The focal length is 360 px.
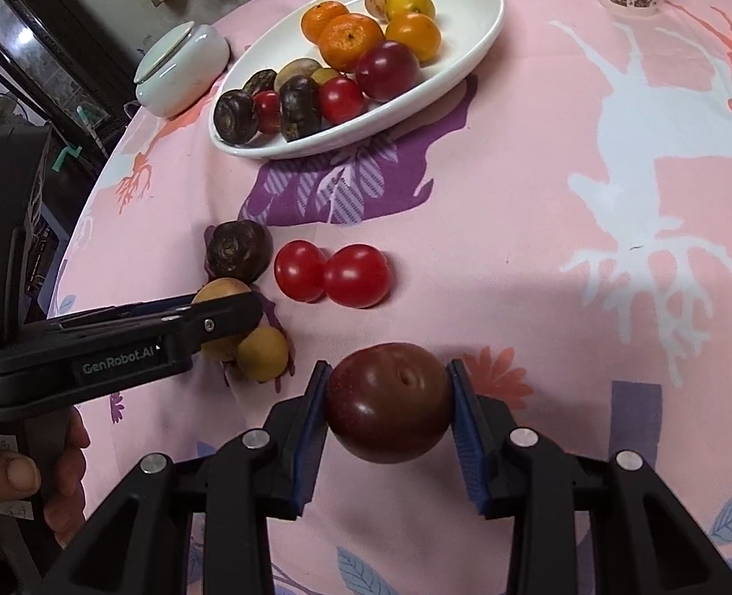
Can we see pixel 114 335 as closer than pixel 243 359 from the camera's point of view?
Yes

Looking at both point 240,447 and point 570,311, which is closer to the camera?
point 240,447

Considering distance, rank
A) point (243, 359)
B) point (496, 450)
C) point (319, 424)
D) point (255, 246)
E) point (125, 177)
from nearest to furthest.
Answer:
point (496, 450) < point (319, 424) < point (243, 359) < point (255, 246) < point (125, 177)

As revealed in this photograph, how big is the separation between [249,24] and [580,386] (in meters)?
0.549

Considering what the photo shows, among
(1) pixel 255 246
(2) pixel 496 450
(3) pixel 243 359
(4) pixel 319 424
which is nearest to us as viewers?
(2) pixel 496 450

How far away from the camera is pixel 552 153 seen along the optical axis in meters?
0.157

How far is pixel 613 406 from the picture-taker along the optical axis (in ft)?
0.370

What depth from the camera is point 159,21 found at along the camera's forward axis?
851 mm

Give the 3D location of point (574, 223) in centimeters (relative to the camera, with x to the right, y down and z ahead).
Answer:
(9.5, -3.3, 14.3)

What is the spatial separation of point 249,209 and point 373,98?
11.4cm

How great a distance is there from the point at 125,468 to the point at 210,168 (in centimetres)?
25.8

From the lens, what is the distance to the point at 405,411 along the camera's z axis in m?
0.095

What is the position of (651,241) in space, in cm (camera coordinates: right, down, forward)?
(12.6, -2.4, 12.2)

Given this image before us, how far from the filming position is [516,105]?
0.176 meters

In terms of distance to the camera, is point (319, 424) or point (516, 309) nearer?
point (319, 424)

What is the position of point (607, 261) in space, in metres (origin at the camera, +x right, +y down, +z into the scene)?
(0.105, -0.015, 0.131)

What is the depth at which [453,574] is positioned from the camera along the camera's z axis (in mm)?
117

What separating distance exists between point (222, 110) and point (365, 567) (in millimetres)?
288

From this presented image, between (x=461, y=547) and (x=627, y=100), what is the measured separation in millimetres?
243

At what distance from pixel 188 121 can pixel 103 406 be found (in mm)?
317

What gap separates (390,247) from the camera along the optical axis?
18.1 cm

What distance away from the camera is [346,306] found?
0.167m

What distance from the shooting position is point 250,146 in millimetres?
246
